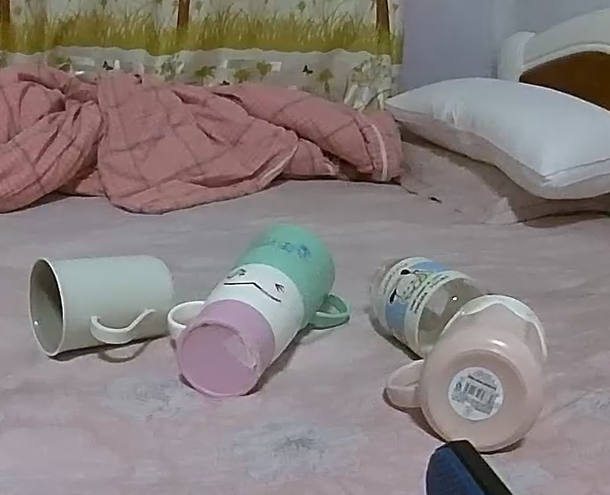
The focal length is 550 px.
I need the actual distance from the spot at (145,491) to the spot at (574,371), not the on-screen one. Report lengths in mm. 375 mm
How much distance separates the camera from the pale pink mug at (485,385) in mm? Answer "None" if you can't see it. 319 mm
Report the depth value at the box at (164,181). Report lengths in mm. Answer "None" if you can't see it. None
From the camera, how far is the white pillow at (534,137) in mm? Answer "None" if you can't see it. 978 mm
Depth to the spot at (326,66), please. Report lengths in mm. 1426 mm
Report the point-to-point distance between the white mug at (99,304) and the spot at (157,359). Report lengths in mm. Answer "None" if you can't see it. 65 mm
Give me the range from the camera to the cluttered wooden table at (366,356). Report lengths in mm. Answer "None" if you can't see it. None
